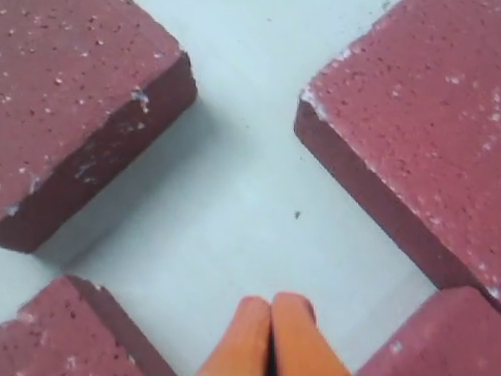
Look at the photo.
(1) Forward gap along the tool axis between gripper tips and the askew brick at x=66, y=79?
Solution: 0.118 m.
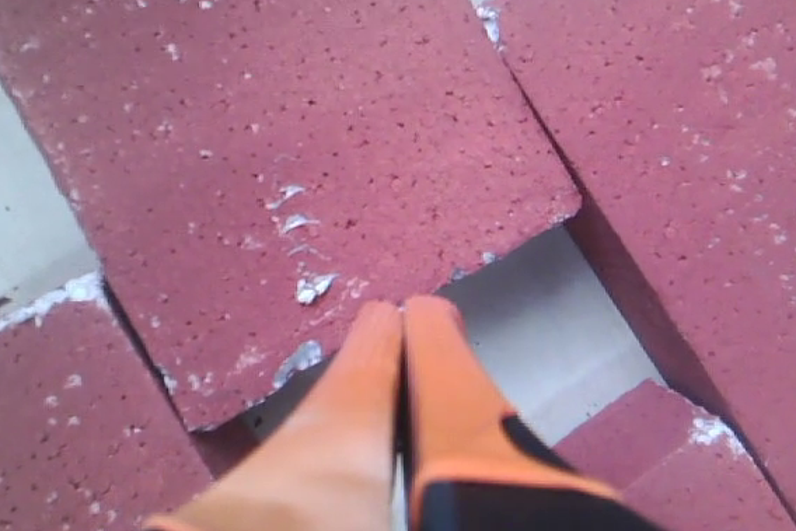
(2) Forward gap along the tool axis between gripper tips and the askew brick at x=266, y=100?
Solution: 0.078 m.
